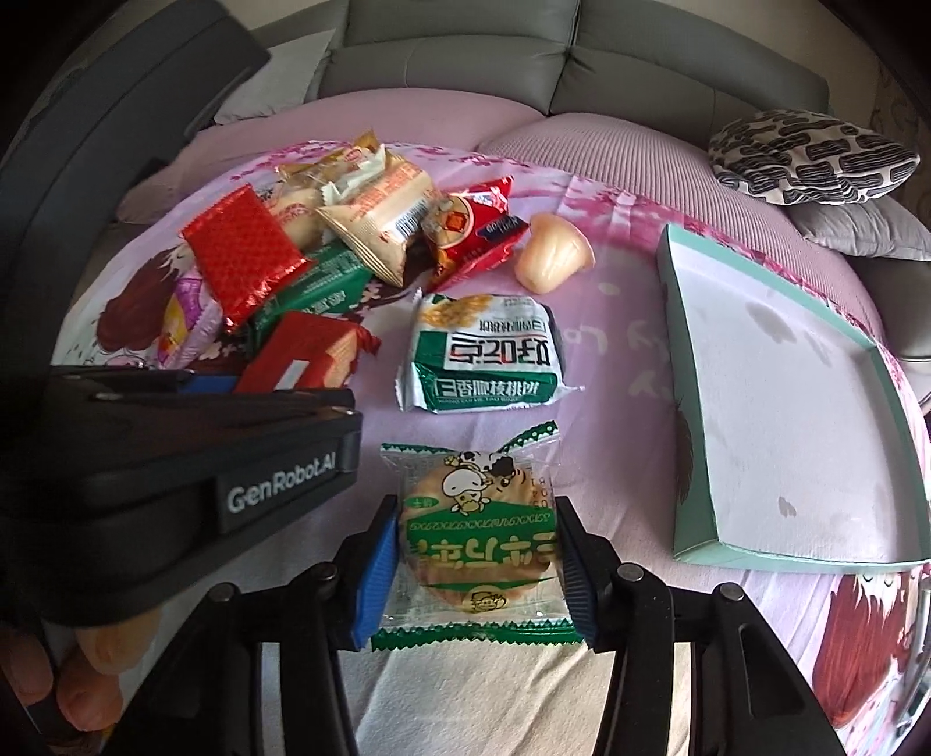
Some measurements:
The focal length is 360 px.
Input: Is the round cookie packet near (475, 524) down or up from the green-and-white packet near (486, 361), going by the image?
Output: down
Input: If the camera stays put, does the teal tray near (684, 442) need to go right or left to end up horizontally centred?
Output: left
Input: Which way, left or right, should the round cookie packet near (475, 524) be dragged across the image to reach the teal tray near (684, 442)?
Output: right
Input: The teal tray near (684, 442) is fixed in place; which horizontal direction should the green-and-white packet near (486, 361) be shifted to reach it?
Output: right
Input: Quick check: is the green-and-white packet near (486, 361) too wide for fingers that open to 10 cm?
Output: nope
